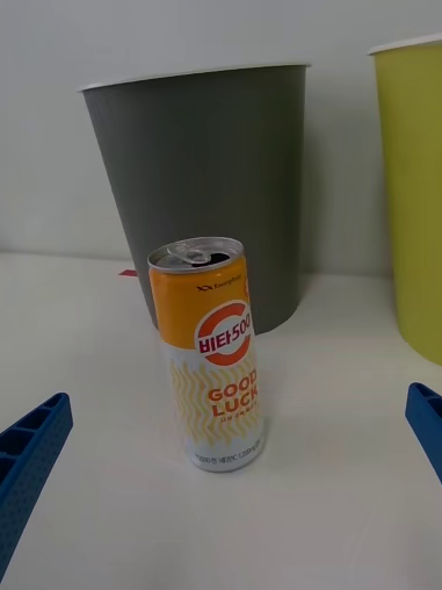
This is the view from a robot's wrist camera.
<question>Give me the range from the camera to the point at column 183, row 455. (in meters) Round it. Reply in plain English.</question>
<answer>The point at column 183, row 455 sits 0.30 m from the camera.</answer>
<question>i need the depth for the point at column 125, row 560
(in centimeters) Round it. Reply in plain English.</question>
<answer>The distance between the lens and the point at column 125, row 560 is 24 cm.</answer>
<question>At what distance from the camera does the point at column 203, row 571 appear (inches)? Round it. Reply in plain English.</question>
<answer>Relative to the camera, the point at column 203, row 571 sits at a depth of 9 in.</answer>
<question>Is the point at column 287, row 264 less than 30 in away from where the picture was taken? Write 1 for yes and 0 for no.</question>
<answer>1</answer>
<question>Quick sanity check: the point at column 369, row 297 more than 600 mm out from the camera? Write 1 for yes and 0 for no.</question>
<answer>0</answer>
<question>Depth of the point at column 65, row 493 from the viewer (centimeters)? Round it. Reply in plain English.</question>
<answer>Measured from the camera, the point at column 65, row 493 is 28 cm away.</answer>
